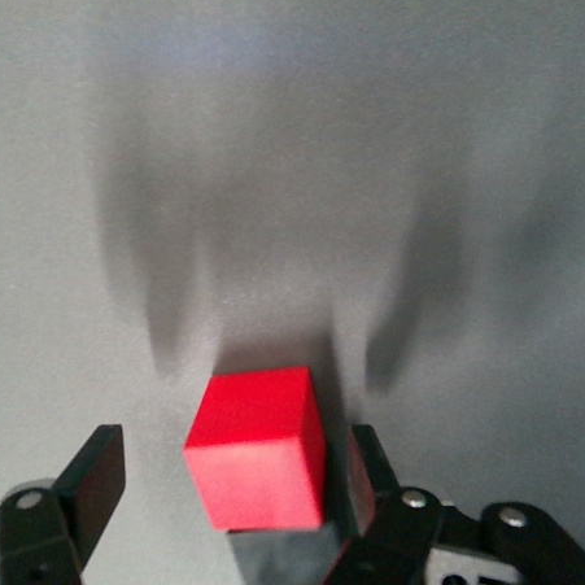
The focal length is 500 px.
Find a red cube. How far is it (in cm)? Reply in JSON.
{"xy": [256, 445], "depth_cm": 13.6}
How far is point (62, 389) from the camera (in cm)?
18.1
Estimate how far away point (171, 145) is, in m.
0.146
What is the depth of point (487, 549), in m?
0.100
